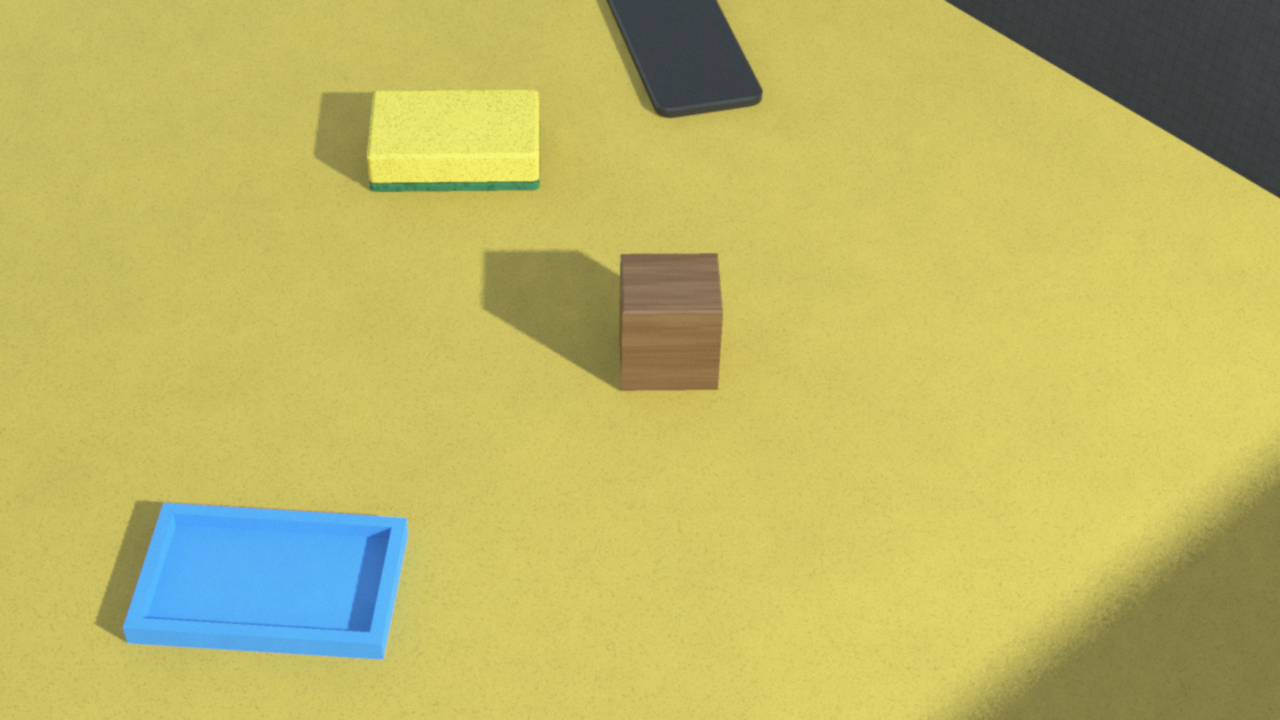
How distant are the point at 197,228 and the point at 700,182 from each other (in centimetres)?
29.1

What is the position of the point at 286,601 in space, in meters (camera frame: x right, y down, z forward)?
(-0.165, 0.112, 0.872)

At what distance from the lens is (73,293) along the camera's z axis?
1.023m

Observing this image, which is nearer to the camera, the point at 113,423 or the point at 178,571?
the point at 178,571

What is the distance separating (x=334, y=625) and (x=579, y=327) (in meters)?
0.231

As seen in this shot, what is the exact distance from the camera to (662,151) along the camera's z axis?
112.1 cm

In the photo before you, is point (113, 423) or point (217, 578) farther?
point (113, 423)

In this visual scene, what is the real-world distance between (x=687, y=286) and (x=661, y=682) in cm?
21.1

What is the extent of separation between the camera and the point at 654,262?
964 millimetres

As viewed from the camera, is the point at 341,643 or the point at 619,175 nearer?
the point at 341,643

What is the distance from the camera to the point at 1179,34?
4.804 ft

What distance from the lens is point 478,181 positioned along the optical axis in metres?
1.086

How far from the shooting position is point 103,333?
100.2 centimetres

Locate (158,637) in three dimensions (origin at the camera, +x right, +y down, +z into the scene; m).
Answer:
(-0.219, 0.126, 0.853)

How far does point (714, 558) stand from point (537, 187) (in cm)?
29.0

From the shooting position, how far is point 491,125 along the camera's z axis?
1092 mm

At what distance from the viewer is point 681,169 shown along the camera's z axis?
43.68 inches
